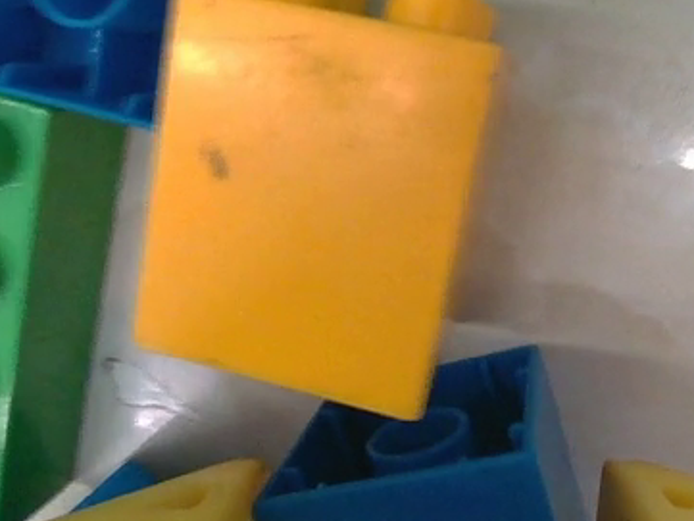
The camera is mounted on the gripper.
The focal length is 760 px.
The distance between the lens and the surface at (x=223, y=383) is 11.8 cm.
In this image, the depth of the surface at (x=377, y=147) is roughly 7.2 cm.
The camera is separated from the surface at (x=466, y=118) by 7.0 cm.
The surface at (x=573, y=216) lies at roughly 9.9 cm from the camera.
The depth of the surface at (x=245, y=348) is 8.1 cm.
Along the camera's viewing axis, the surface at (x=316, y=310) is 7.8 cm out.
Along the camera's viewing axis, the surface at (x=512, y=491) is 7.7 cm out.
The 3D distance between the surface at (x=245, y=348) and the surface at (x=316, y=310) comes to 0.9 cm.
